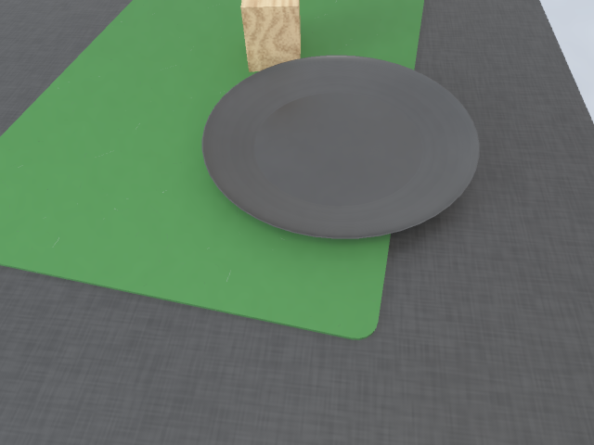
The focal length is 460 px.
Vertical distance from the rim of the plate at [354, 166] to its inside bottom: 17 mm
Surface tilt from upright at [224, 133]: 72°
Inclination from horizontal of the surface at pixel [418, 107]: 15°
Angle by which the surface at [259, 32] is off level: 90°
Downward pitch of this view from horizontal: 51°
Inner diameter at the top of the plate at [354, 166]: 261 mm
